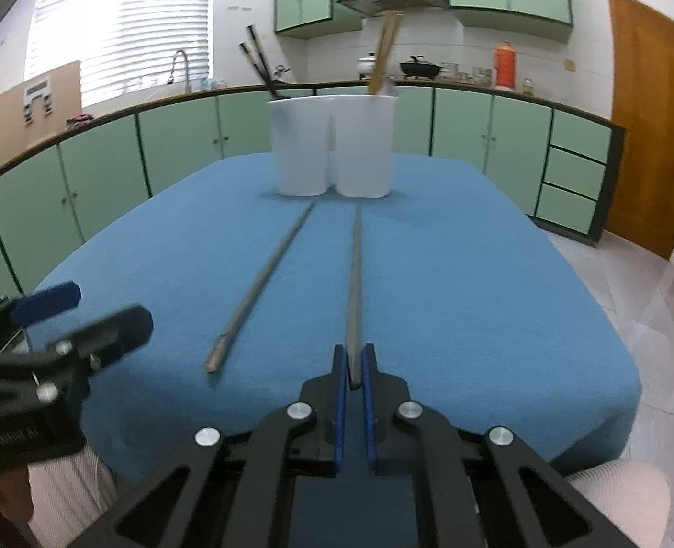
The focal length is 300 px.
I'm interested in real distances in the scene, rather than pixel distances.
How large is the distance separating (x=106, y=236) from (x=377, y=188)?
0.363 metres

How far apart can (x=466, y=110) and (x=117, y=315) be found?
6.065 feet

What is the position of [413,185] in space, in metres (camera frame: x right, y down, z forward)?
(0.106, -0.124, 0.387)

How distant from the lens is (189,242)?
0.860 ft

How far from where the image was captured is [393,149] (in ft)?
6.033

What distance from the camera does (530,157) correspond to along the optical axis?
1.312 m

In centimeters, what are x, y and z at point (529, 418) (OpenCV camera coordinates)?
(9.0, 6.8, 10.5)

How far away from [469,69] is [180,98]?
1.951 metres

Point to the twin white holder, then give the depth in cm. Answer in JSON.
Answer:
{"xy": [332, 146], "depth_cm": 32.9}

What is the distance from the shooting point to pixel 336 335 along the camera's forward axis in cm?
15.8

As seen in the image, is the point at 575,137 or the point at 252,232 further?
the point at 575,137

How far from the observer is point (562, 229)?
1370 mm

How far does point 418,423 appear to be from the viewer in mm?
69

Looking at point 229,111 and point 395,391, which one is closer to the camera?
point 395,391

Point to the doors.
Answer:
[648,127]

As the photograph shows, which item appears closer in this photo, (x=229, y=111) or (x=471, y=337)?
(x=471, y=337)

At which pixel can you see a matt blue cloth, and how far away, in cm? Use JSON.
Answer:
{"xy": [471, 275], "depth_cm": 20.1}

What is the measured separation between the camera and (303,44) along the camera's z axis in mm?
2233

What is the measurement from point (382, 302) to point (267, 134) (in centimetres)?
190.7

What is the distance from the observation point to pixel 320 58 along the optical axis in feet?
7.473
